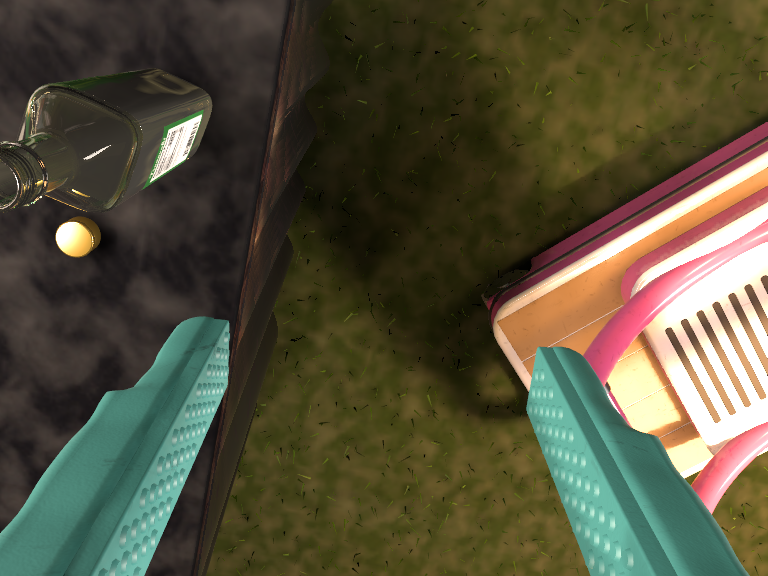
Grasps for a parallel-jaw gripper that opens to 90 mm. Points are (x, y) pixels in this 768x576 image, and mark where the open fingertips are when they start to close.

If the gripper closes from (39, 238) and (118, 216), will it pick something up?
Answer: Yes

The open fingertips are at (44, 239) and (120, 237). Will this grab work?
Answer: Yes

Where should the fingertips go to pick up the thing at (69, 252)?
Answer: [[61, 208], [102, 259]]

